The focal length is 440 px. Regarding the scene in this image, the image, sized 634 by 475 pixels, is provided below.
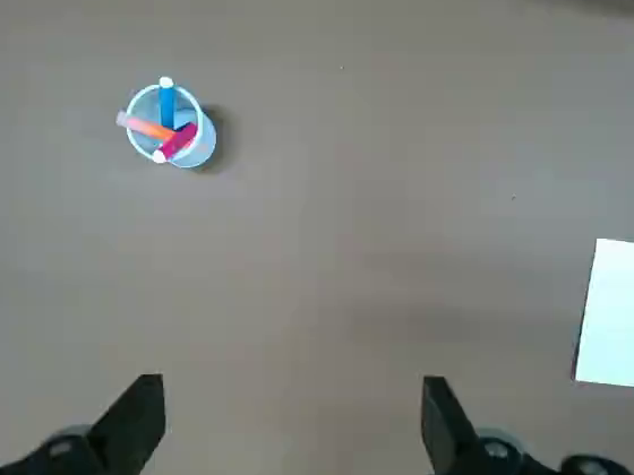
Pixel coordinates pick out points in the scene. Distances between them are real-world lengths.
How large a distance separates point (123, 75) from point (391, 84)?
1.212 feet

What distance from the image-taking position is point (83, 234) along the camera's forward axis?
0.619m

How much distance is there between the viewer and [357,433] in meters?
0.641

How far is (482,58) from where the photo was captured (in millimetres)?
607

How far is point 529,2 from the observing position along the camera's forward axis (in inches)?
23.70

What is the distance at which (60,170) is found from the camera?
613 millimetres

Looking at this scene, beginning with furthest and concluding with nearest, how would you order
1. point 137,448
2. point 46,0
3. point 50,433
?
point 50,433
point 46,0
point 137,448

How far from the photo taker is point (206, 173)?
2.016 ft

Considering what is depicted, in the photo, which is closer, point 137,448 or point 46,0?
point 137,448

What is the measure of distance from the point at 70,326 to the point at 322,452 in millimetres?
408

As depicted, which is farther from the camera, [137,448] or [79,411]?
[79,411]

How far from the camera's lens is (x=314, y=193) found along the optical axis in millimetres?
618

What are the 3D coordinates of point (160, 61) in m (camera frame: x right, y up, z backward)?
(-0.216, 0.243, -0.604)

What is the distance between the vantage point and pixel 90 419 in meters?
0.636

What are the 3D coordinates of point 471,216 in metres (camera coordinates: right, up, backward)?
(0.220, 0.030, -0.622)

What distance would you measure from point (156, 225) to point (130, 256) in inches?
2.27

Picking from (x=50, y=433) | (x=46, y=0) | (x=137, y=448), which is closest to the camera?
(x=137, y=448)

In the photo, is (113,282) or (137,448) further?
(113,282)

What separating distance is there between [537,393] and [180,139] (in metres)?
0.613

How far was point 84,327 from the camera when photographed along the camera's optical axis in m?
0.627

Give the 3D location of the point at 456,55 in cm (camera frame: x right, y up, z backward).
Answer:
(19.4, 25.2, -60.7)

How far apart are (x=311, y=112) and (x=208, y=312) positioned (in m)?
0.318

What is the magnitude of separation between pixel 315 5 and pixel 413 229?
0.338m
